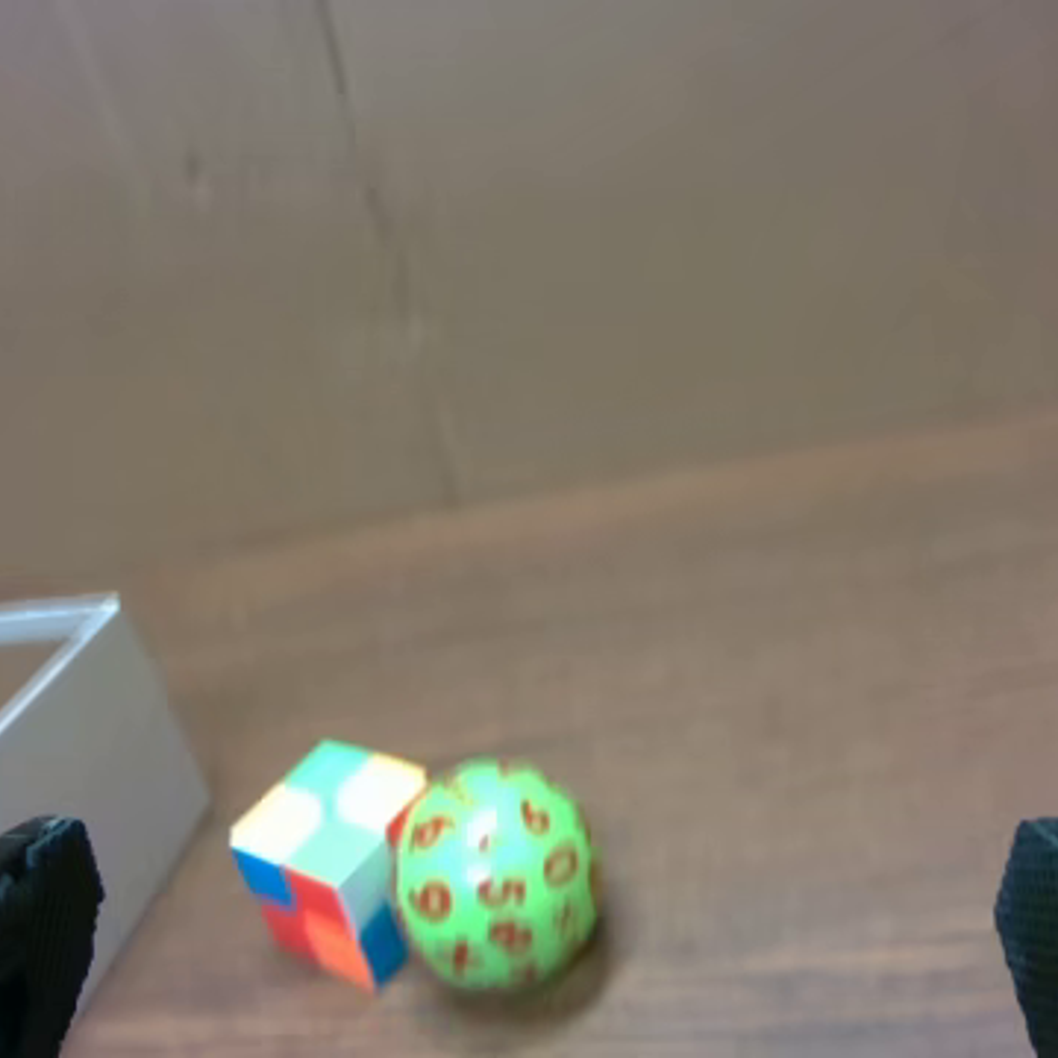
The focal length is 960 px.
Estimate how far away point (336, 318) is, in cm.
59.2
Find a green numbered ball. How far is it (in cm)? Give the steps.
Pixel: (495, 853)
Opposite edges: (496, 762), (496, 988)
Size in pixels = 988 − 762 = 226 px
Actual size ≈ 6.4 cm
Distance from the camera = focal length × actual size / size in pixels = 960 × 6.4 / 226 = 27.2 cm
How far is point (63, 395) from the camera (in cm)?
62.2
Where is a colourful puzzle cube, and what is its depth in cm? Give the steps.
Pixel: (312, 841)
Opposite edges: (310, 955), (335, 742)
Size in pixels = √((335 − 310)² + (955 − 742)²) = 214 px
Actual size ≈ 7.1 cm
Distance from the camera = focal length × actual size / size in pixels = 960 × 7.1 / 214 = 31.9 cm
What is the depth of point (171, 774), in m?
0.384
